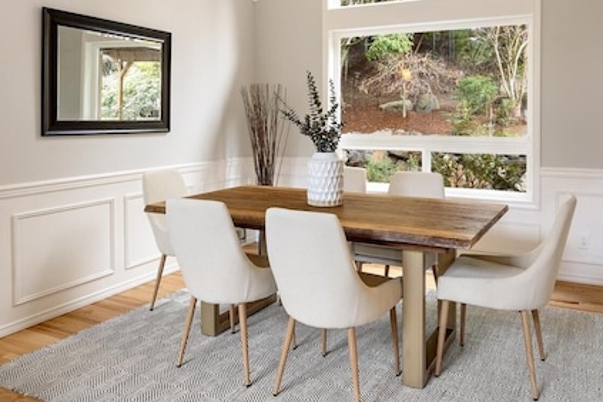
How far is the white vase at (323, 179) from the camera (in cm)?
278.7
